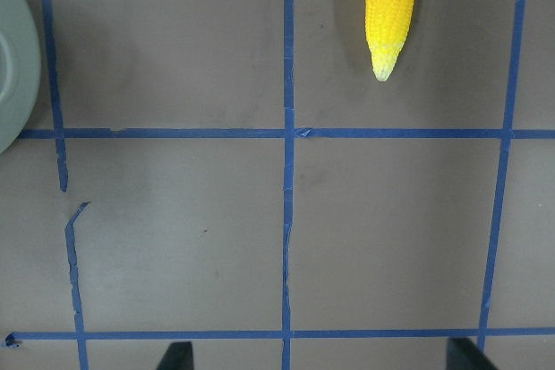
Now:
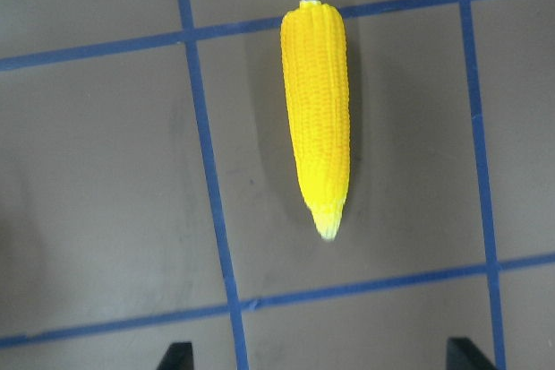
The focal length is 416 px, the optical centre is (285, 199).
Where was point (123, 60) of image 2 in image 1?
out of view
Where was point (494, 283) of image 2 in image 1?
[505, 148]
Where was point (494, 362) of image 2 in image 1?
[491, 215]
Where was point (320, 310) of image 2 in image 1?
[359, 147]
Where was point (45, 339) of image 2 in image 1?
[127, 136]
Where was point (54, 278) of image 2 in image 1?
[142, 82]
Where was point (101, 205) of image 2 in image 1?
[192, 24]
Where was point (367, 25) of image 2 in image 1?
out of view
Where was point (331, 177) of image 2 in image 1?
[396, 21]
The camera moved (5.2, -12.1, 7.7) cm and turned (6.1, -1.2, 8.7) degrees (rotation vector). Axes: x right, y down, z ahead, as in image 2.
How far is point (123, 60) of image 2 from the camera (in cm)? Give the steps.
Match in image 1: out of view, so can't triangulate
Estimated depth ~ 34.9 cm
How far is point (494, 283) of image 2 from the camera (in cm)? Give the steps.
Match in image 1: (505, 148)
Lens distortion: small
Corrected for the turn = (505, 148) rotated by (-6.1, 1.2, -8.7) degrees = (507, 159)
Disparity in y = 159 - 283 = -124 px
Pixels from centre = 159 - 199 = -40 px
Depth = (focal length * move down - pixels from centre * move ahead) / disparity = (416 * (-12.1) - (-40) * 7.7) / (-124) = (-5033.6 - (-308)) / (-124) = -4725.6 / (-124) = 38.1 cm
